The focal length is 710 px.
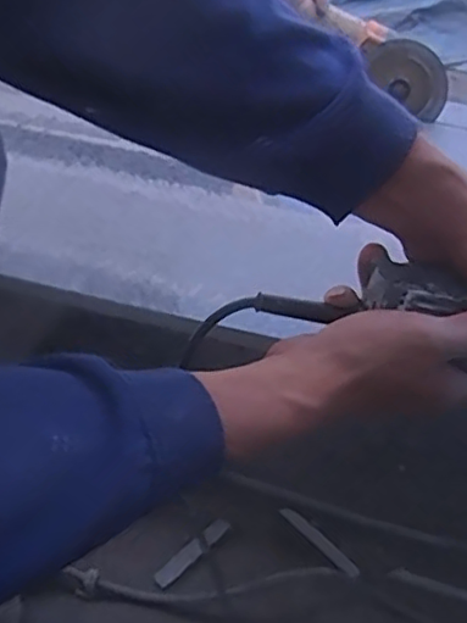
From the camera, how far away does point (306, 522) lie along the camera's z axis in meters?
0.651

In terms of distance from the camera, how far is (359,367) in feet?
1.196

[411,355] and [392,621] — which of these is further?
[392,621]

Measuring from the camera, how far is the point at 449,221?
15.17 inches

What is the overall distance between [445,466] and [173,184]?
39.2 cm

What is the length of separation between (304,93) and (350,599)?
16.63 inches

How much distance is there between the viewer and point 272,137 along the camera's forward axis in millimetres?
367

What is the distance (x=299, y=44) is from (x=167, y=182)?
13.46 inches

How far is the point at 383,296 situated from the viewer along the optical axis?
40.5cm

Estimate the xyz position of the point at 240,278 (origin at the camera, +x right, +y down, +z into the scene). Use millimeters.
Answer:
(8, -26, 589)

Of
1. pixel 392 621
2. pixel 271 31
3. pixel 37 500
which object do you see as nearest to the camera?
pixel 37 500

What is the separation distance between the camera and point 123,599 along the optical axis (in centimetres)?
58.7

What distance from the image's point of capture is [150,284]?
0.578 meters

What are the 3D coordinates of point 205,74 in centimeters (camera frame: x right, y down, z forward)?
(-1.2, -11.2, 35.1)

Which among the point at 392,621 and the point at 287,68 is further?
the point at 392,621

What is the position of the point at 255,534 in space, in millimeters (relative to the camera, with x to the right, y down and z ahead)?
(21, 207, 641)

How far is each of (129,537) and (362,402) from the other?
343 millimetres

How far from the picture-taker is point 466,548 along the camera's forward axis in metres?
0.627

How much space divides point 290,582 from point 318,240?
29.8 centimetres

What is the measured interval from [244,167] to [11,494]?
196 millimetres

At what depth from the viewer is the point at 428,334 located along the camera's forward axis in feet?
1.201

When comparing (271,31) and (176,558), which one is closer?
(271,31)

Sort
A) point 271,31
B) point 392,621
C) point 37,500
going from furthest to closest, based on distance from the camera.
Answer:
point 392,621 > point 271,31 > point 37,500
